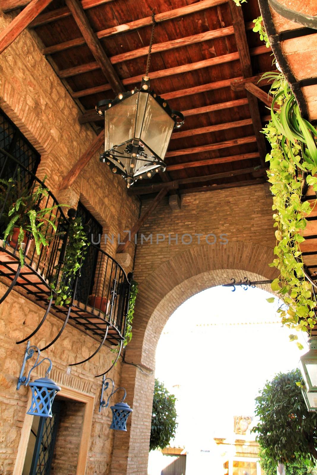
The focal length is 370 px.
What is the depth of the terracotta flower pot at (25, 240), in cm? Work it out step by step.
Opposite edges: (19, 228), (12, 247)
Actual span ≈ 20.4 cm
Span in the image = √((19 − 12)² + (247 − 228)²) = 20 px
Depth = focal length × actual span ÷ span in the image = 370 × 20.4 ÷ 20 = 377.4 cm
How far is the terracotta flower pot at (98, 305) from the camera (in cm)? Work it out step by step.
Opposite edges: (88, 301), (109, 305)
Actual span ≈ 31.7 cm
Span in the image = √((109 − 88)² + (305 − 301)²) = 21 px
Depth = focal length × actual span ÷ span in the image = 370 × 31.7 ÷ 21 = 558.5 cm
